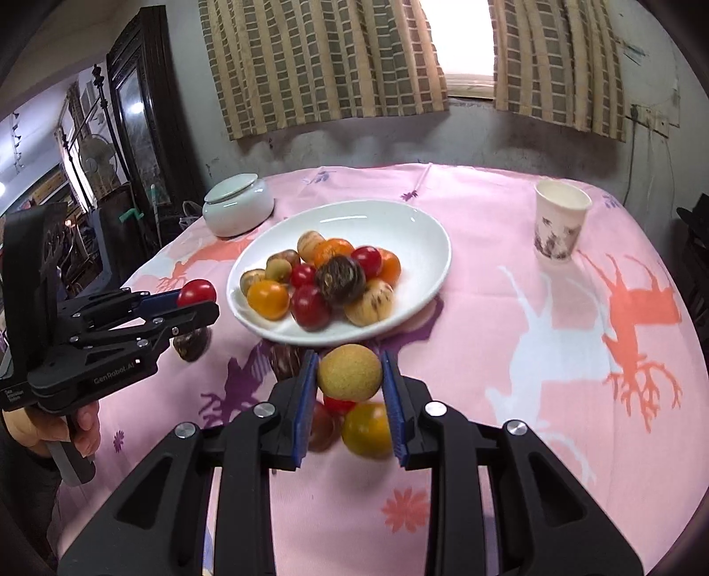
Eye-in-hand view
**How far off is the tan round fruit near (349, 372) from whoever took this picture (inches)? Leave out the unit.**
4.2

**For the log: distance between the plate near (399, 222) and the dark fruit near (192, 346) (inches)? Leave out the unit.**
11.5

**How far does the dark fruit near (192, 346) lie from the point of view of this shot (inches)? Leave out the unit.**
9.9

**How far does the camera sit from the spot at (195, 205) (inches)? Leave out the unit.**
44.4

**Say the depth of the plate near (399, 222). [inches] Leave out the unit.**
13.6

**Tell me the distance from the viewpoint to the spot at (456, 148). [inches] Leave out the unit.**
32.1

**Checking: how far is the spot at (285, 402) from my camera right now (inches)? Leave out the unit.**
3.4

